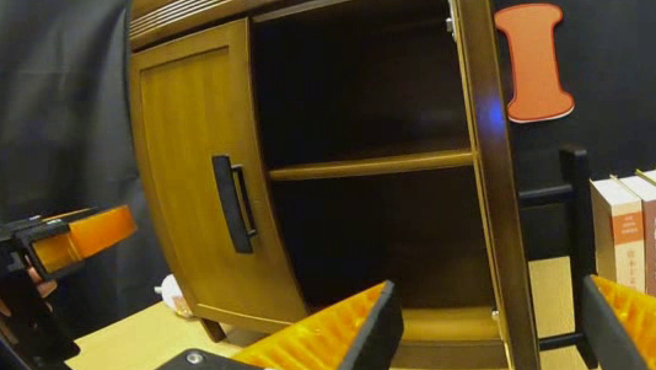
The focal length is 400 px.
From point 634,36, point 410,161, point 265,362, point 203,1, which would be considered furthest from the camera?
point 634,36

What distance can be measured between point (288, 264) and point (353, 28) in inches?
17.16

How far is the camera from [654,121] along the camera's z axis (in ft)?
2.238

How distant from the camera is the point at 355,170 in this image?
0.470 meters

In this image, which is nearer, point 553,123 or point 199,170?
point 199,170

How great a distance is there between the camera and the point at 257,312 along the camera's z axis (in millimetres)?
636

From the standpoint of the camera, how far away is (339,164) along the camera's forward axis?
50.5cm

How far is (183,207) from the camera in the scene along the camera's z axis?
64.1cm

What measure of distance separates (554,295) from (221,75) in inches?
29.43

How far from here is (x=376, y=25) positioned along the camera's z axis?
60.7 centimetres

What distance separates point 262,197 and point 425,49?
1.422 ft

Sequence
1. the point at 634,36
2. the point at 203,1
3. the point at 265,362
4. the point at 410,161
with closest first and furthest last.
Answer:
the point at 265,362, the point at 410,161, the point at 203,1, the point at 634,36

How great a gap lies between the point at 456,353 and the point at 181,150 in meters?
0.568

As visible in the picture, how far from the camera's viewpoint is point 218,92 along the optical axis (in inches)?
21.47

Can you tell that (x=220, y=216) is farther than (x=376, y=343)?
Yes

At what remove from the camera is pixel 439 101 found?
0.699 meters

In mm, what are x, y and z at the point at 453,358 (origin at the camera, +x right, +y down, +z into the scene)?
(171, 336, 582)

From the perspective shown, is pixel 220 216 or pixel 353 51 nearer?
pixel 220 216

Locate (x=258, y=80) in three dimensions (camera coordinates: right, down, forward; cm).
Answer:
(-10.3, -15.5, 53.2)

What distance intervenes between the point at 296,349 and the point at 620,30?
99.3 centimetres

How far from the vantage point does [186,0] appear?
0.547 metres

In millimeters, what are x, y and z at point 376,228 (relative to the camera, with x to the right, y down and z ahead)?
(99, 103, 838)

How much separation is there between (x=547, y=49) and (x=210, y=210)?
808 mm
